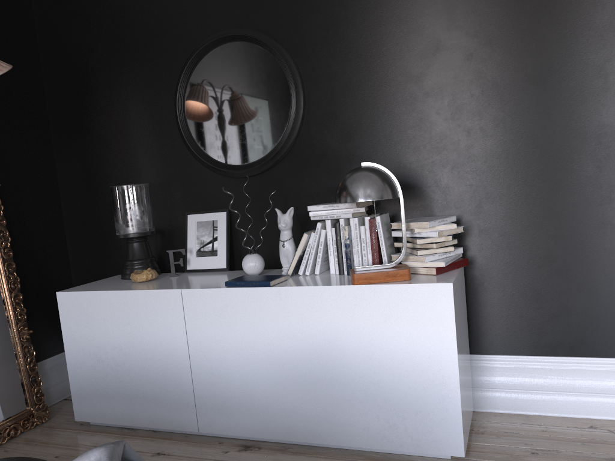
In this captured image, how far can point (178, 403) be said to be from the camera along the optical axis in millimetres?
3079

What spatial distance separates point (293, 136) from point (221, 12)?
93 centimetres

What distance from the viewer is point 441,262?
2.65 meters

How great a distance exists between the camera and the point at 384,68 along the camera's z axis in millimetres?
3054

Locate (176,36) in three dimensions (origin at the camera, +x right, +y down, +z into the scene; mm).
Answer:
(-865, -1347, 3511)

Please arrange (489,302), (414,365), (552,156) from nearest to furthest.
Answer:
(414,365)
(552,156)
(489,302)

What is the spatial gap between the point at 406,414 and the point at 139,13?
3040mm

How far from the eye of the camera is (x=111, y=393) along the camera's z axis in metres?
3.25

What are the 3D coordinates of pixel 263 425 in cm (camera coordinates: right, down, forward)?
(-24, 100, 289)

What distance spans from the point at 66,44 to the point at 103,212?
123cm

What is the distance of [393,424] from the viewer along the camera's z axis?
103 inches

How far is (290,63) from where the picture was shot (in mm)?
3207

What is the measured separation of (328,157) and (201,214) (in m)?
0.97

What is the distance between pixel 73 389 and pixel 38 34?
2.57 meters

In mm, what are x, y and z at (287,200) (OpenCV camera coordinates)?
(-128, -256, 3379)

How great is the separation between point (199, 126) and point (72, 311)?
4.65 feet

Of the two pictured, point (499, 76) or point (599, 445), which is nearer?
point (599, 445)

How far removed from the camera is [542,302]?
9.55ft

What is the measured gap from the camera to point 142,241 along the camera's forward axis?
3585 millimetres

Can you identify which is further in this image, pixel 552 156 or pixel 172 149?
pixel 172 149

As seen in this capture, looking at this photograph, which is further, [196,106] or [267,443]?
[196,106]

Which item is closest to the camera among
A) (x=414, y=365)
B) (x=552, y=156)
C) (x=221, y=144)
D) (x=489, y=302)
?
(x=414, y=365)

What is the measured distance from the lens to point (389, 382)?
2597 mm
